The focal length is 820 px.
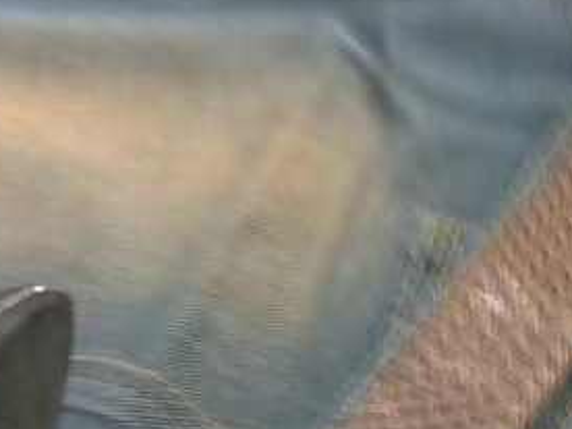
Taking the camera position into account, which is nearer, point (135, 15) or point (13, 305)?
point (13, 305)

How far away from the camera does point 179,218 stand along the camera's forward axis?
0.680 feet

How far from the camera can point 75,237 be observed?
207 mm

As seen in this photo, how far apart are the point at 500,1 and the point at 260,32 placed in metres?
0.066

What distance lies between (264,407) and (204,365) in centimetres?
1.9

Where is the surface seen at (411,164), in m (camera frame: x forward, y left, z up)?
(0.207, -0.032, 0.012)

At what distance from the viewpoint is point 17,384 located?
7.4 centimetres

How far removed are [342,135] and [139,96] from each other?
60 millimetres

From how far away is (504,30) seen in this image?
8.52 inches

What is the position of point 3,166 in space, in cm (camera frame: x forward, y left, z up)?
(22.1, 7.6, 1.3)

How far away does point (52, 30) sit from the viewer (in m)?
0.246

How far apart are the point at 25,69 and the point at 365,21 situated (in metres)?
0.098

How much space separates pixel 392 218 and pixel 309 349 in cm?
4.1

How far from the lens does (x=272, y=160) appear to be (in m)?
0.212

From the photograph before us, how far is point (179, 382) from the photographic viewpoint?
180 millimetres

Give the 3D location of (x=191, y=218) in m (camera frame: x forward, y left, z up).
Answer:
(0.207, 0.024, -0.001)

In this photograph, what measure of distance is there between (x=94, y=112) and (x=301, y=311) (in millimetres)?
87

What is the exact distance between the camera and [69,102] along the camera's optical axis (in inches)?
9.15

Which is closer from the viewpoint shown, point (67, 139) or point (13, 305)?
point (13, 305)

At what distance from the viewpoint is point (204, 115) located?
0.741 feet
